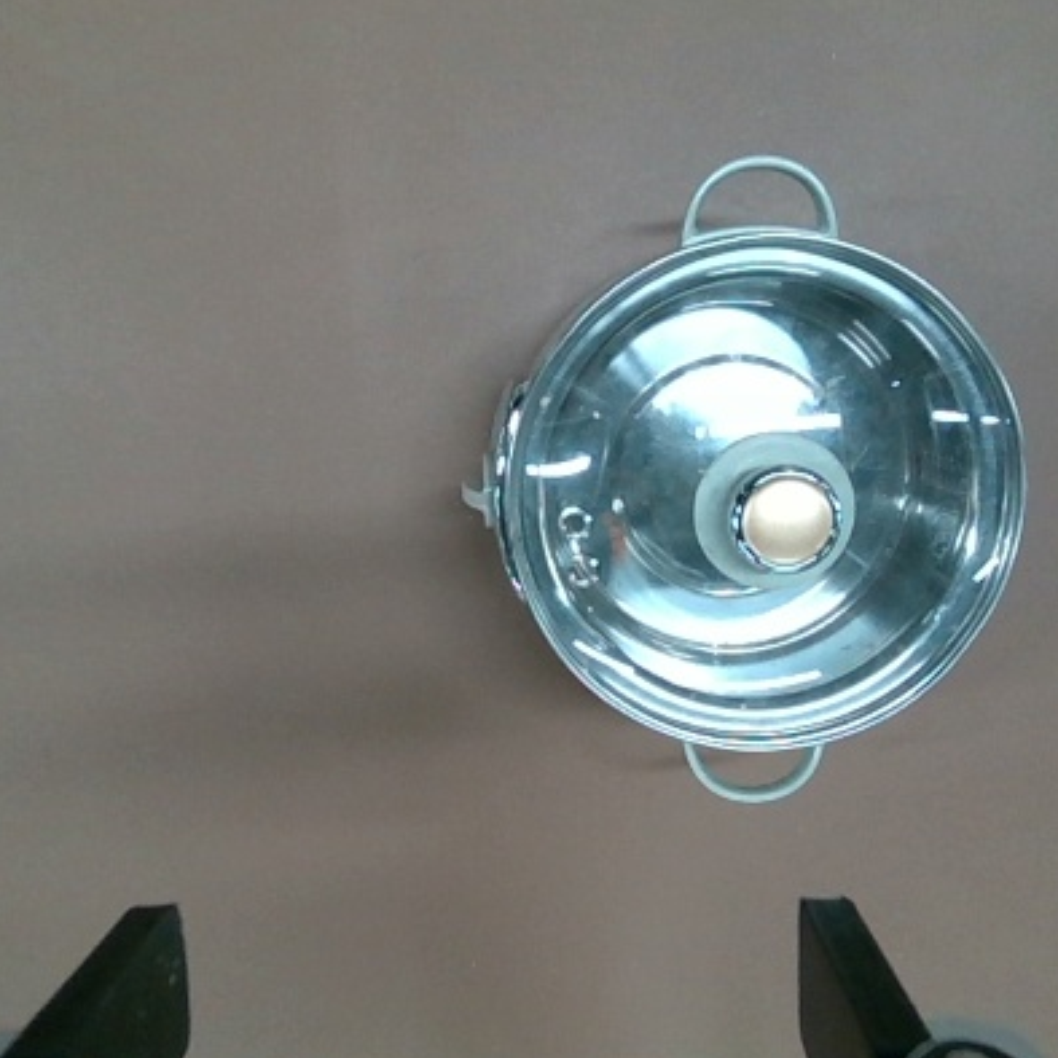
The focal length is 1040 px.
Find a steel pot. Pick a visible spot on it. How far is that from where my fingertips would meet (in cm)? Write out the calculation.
Where the fingertips would meet: pixel (494, 919), depth ≈ 16.4 cm
Steel pot: pixel (750, 495), depth ≈ 43.5 cm
Ahead = object depth − fingertip depth = 43.5 − 16.4 = 27.1 cm
Right of the fingertips ≈ 8.9 cm
Down from the fingertips ≈ -7.9 cm
Distance = √(ahead² + right² + down²) = √(27.1² + 8.9² + (-7.9)²) = 29.6 cm
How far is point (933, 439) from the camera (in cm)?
52.2
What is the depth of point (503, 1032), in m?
0.668
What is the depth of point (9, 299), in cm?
59.3
